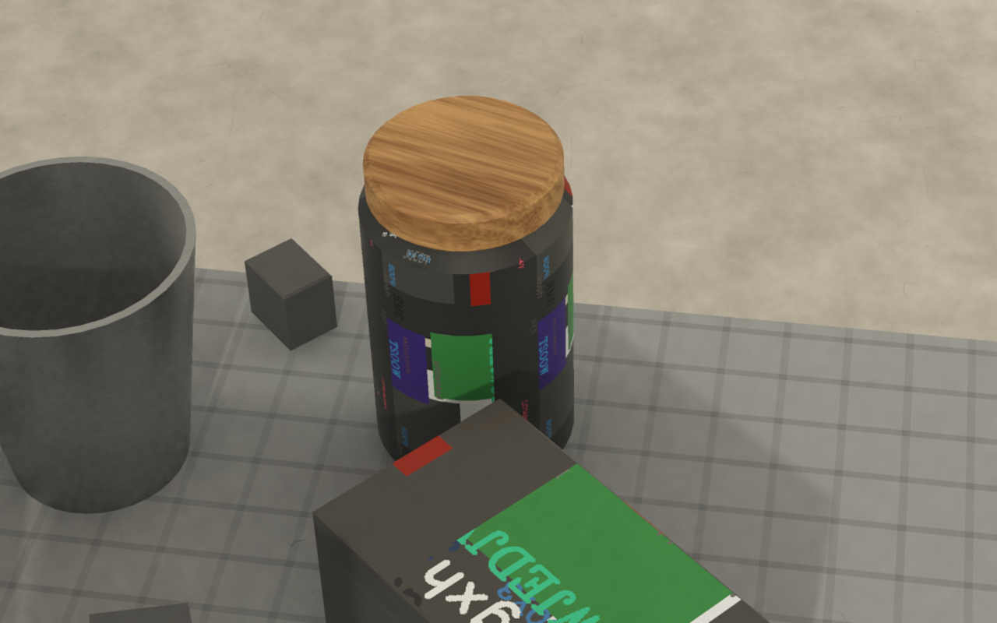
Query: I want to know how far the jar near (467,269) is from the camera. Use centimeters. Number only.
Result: 68.2
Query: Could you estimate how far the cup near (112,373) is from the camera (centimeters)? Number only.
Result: 70.0
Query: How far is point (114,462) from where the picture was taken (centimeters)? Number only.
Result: 73.4
